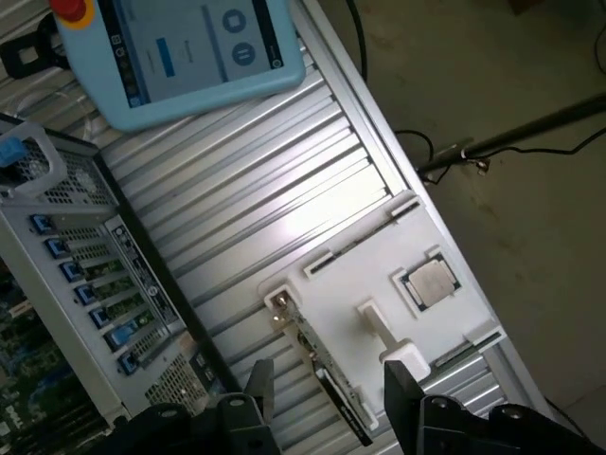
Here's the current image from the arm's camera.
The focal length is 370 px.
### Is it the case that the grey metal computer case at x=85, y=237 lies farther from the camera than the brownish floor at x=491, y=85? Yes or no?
no

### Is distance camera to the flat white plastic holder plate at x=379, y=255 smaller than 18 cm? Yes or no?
no

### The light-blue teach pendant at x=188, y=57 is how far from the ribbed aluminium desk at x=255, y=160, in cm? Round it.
12 cm

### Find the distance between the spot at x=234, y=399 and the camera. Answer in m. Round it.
0.10 m

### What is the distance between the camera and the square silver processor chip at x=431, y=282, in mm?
403 mm

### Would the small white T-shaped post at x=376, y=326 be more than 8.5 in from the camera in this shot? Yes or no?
yes

